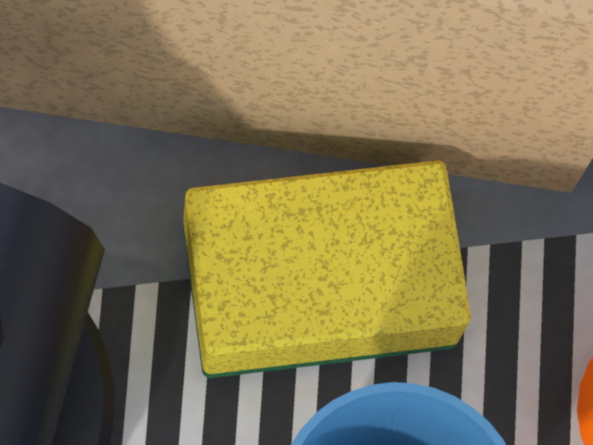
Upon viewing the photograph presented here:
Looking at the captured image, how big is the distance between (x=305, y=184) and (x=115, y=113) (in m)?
0.08

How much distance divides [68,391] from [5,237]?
0.11 meters

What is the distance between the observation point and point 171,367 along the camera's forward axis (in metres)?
0.89

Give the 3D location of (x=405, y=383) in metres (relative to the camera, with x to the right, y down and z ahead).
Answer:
(0.036, 0.053, 0.792)

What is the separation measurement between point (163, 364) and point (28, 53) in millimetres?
128

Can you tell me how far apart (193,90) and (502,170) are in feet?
0.41

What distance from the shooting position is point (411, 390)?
0.79 m

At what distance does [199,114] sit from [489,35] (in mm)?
151

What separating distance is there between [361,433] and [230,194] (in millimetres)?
104

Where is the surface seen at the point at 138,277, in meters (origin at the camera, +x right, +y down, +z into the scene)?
(-0.059, 0.021, 0.899)

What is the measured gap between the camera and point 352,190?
0.87 meters

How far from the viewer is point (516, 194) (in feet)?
3.02

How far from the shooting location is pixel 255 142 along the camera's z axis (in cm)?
91.4

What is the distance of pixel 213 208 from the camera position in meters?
0.87

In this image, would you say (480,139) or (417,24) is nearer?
(417,24)

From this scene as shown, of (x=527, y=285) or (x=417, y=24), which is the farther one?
(x=527, y=285)

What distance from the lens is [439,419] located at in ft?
2.65

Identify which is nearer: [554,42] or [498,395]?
[554,42]

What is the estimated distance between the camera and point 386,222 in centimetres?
87.0

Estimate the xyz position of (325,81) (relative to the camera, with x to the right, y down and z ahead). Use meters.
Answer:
(0.010, -0.050, 0.841)

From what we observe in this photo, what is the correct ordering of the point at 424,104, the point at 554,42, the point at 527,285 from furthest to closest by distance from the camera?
1. the point at 527,285
2. the point at 424,104
3. the point at 554,42

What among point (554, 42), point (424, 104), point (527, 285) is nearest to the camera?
point (554, 42)

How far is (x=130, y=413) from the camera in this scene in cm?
88.4
